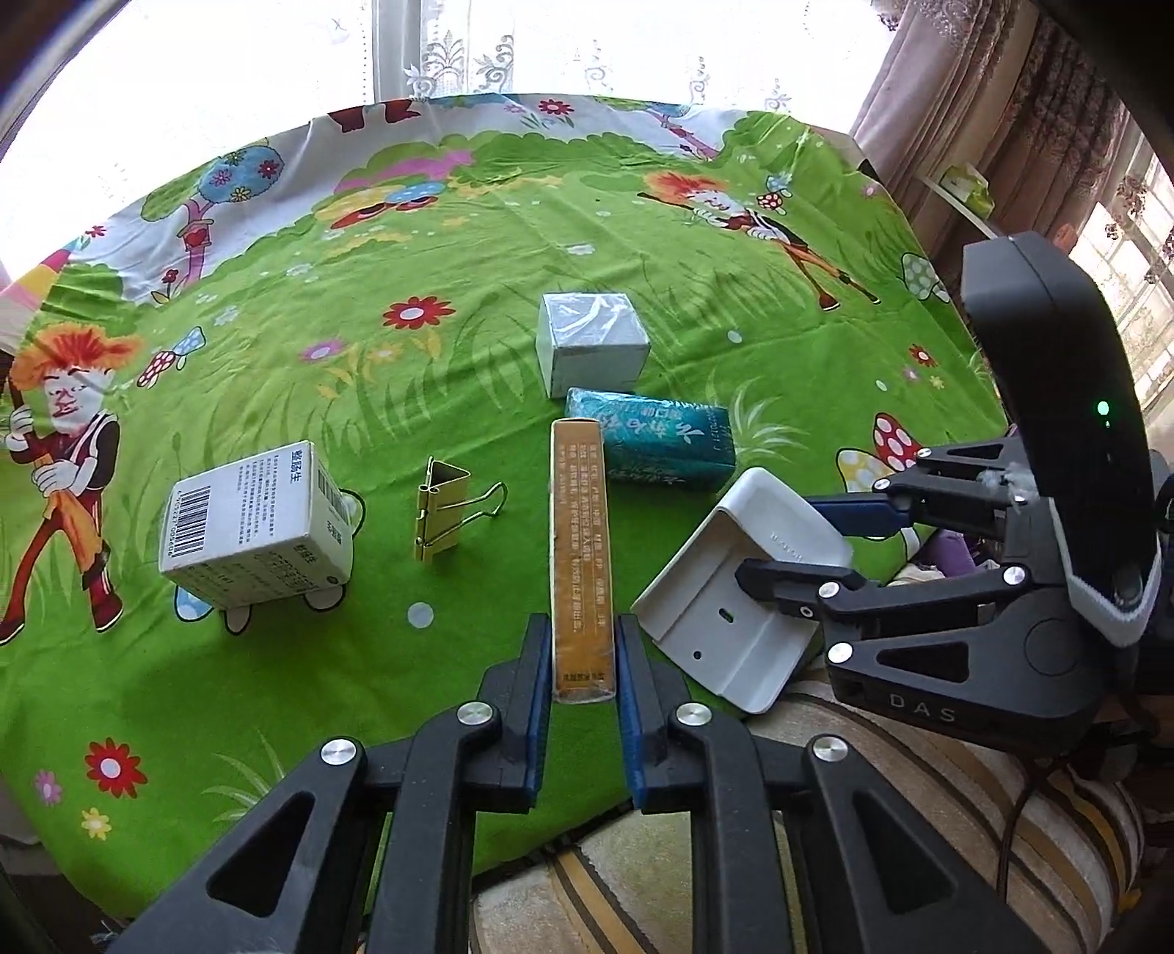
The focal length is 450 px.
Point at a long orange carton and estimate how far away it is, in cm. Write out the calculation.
Pixel: (580, 557)
Edges: (550, 561), (611, 559)
Apparent size = sqrt((611 - 550)^2 + (561 - 559)^2) = 61 px
True size ≈ 1.5 cm
Distance = focal length * true size / apparent size = 450 * 1.5 / 61 = 11.1 cm
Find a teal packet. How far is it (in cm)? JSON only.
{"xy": [654, 439], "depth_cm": 17.1}
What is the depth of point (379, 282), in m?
0.245
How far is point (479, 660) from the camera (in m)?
0.151
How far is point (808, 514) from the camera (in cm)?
16.4
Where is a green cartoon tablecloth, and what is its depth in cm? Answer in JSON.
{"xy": [367, 329], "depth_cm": 22.2}
